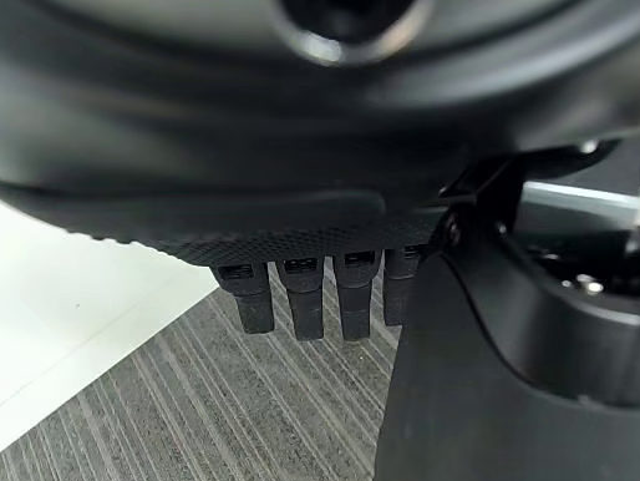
The spot at x=303, y=192 has a depth from the camera of 6 cm.
The spot at x=559, y=114 has a depth from the camera of 5 cm.
The spot at x=168, y=343 has a depth from the camera of 69 cm.
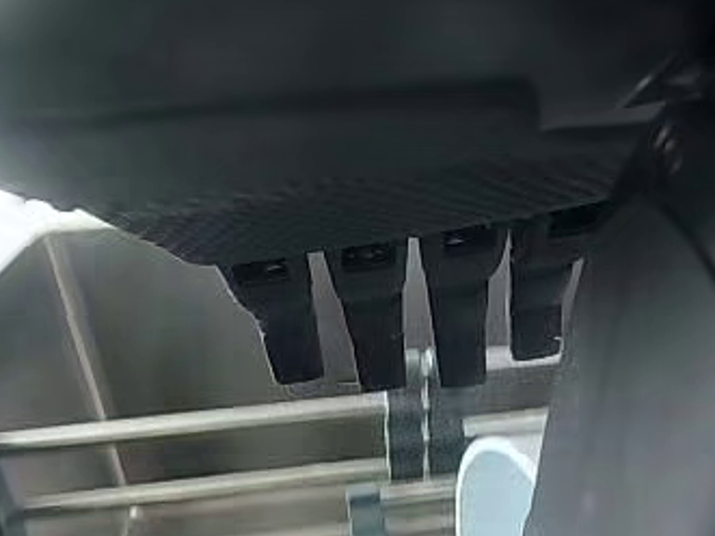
The spot at x=515, y=126 has a depth from the camera of 6 cm.
The spot at x=554, y=439 has a depth from the camera of 7 cm.
The spot at x=538, y=176 has a depth from the camera of 7 cm.
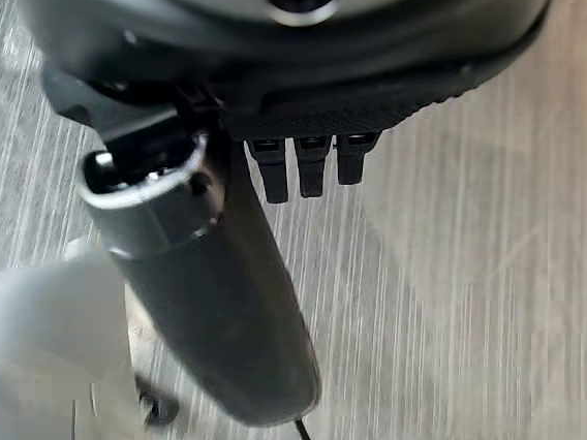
The spot at x=277, y=284 has a depth from the camera of 8 cm.
The spot at x=201, y=345 has a depth from the camera of 7 cm.
The spot at x=7, y=397 has a depth from the camera of 9 cm.
